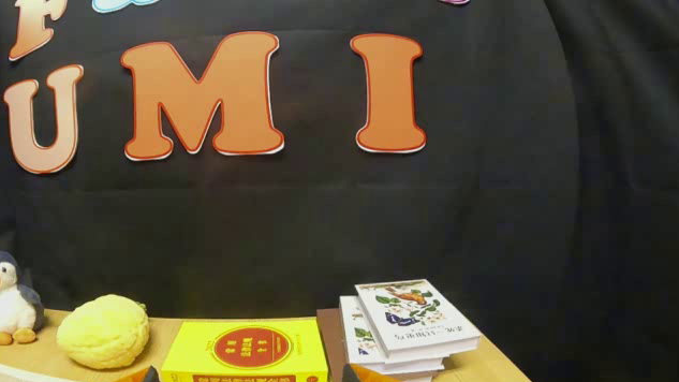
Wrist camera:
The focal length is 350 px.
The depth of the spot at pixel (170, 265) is 757 mm.
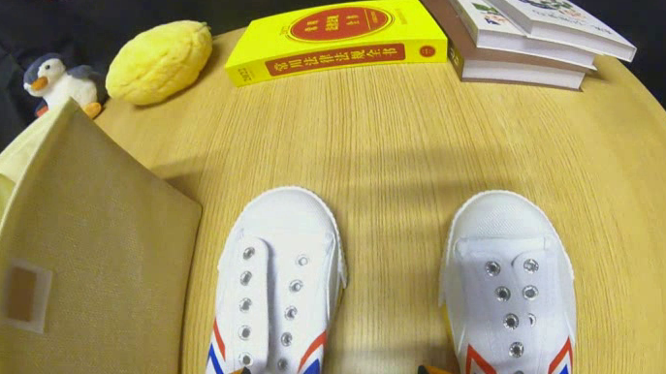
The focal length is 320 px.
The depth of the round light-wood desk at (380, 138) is 297 mm.
